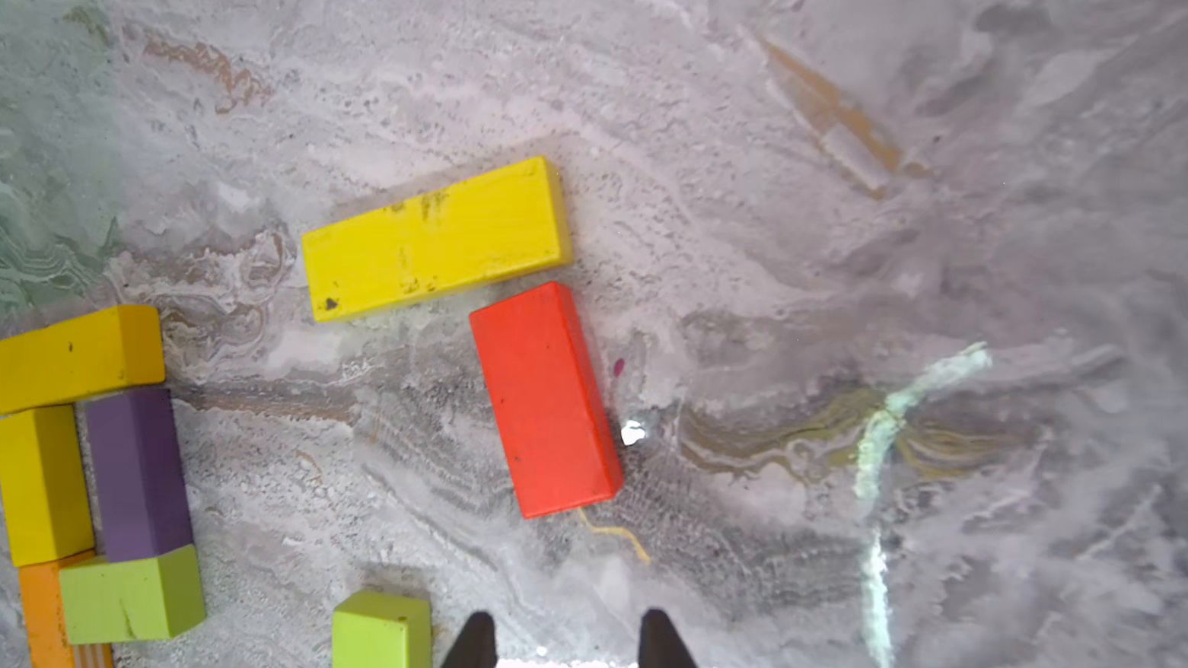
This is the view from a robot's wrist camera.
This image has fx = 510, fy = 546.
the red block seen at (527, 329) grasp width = 3.1 centimeters
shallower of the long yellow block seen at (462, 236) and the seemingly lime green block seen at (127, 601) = the long yellow block
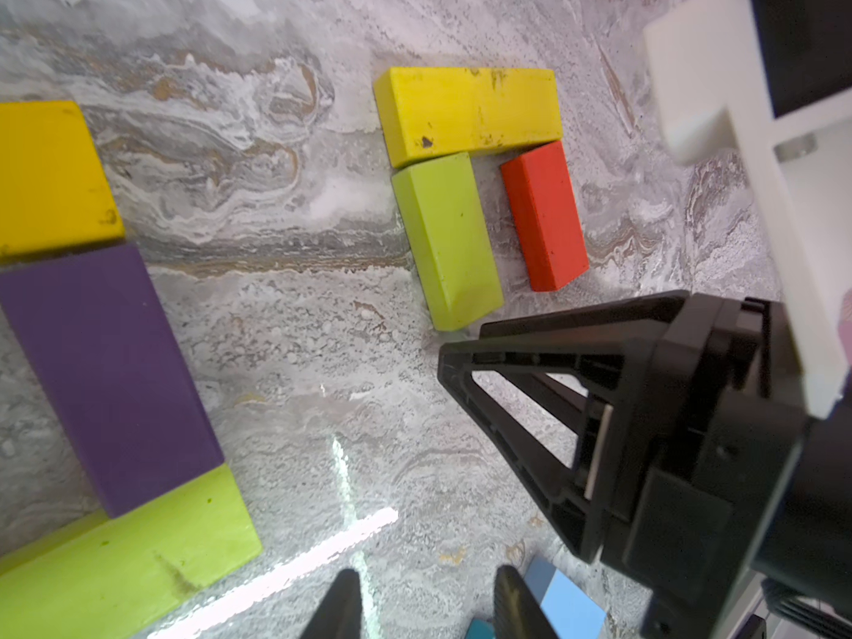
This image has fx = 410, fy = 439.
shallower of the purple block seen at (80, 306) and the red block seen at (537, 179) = the purple block
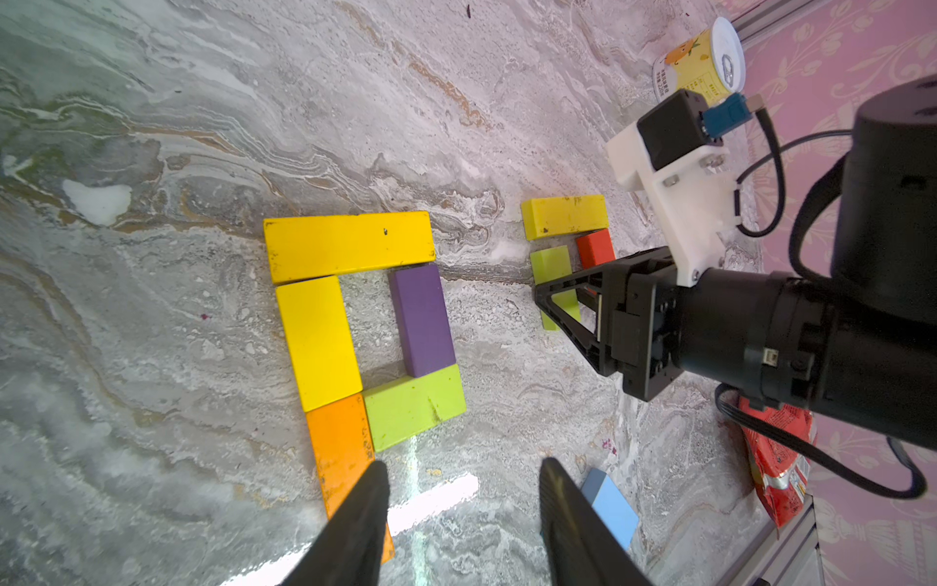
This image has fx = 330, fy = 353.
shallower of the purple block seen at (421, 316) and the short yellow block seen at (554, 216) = the purple block
